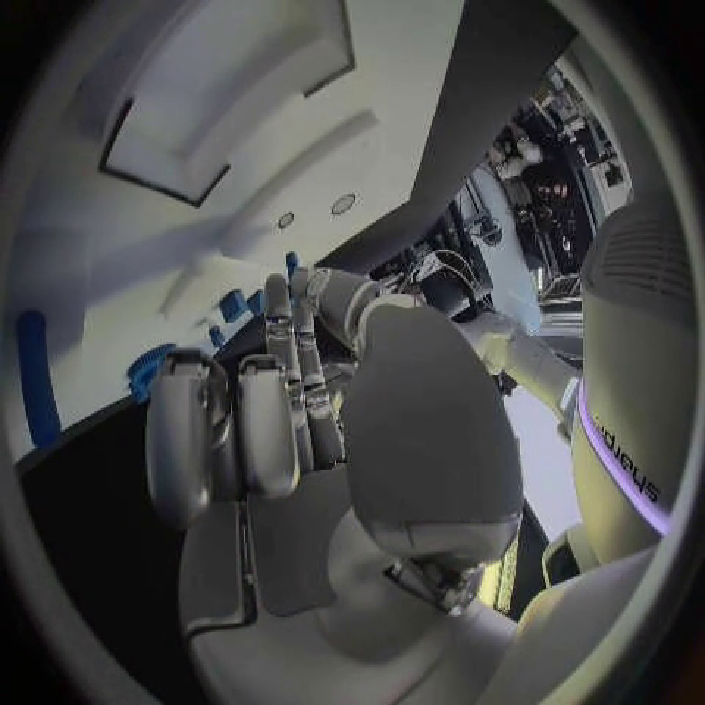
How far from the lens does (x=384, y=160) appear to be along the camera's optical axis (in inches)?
4.79

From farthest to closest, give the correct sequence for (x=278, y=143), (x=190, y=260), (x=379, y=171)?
(x=379, y=171) → (x=190, y=260) → (x=278, y=143)

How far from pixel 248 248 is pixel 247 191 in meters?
0.05

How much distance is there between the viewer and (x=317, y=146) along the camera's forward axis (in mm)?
80

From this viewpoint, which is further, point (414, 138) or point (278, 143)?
point (414, 138)

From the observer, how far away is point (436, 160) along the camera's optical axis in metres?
0.16

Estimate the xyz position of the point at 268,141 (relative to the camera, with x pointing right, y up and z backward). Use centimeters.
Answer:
(-3.4, 7.2, -6.3)

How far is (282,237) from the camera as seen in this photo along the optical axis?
0.456ft

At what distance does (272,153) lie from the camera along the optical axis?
0.230ft

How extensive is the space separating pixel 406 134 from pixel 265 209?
10.4 centimetres

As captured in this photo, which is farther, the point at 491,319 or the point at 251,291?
the point at 491,319

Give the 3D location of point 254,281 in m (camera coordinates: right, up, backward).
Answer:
(-0.089, 0.055, -0.174)

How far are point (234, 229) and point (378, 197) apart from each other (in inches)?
5.47

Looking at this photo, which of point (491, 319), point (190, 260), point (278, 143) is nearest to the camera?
point (278, 143)

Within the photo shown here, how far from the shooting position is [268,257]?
0.15 metres

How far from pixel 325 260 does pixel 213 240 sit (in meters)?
0.19

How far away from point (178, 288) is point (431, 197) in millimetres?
331

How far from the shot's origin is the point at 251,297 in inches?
7.61

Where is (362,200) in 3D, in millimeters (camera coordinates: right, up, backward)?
(13, 111, -161)

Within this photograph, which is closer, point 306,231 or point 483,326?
point 306,231

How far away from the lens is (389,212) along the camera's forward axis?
0.24 metres

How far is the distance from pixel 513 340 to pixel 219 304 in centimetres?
58.9

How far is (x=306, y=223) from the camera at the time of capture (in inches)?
5.63
